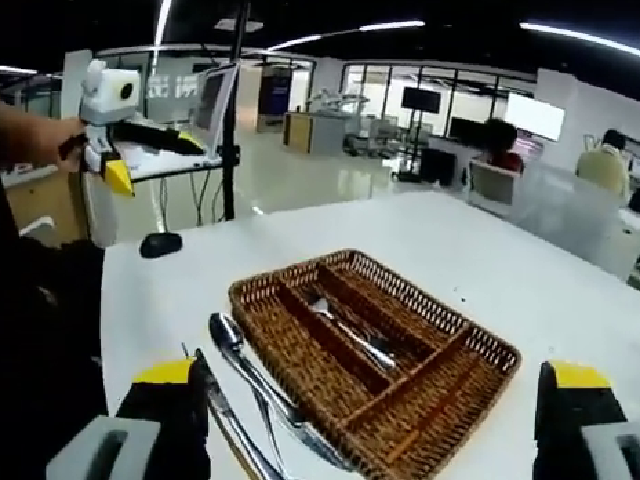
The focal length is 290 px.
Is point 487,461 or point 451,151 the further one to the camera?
point 451,151

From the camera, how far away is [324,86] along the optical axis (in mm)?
5971

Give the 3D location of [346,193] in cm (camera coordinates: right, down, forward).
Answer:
(33.2, -58.0, 360.6)

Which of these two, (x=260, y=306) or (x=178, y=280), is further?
(x=178, y=280)

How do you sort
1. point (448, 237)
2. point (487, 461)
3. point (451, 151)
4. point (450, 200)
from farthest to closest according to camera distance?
point (451, 151)
point (450, 200)
point (448, 237)
point (487, 461)

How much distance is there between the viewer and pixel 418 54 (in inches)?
188.53

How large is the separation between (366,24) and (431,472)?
18.104 feet

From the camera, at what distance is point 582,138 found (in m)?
2.827

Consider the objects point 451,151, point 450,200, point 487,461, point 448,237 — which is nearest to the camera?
point 487,461

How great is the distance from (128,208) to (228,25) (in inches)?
156.96

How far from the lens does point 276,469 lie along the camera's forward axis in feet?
0.719

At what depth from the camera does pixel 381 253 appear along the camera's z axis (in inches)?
25.12

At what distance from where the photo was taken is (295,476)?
215 millimetres

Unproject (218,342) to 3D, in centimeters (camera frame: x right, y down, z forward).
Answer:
(-14.1, 13.7, 36.1)

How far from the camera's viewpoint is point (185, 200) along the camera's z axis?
298.2 centimetres

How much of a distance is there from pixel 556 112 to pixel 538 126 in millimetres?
290

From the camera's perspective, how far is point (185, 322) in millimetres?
399

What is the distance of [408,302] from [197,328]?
33.7cm

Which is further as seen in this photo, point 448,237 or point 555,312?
point 448,237

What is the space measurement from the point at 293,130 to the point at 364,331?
5.567 m

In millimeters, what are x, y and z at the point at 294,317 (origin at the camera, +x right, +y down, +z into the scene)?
(-40, 117, 427)

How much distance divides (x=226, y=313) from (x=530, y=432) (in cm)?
47.2

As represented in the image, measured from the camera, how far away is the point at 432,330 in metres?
0.410
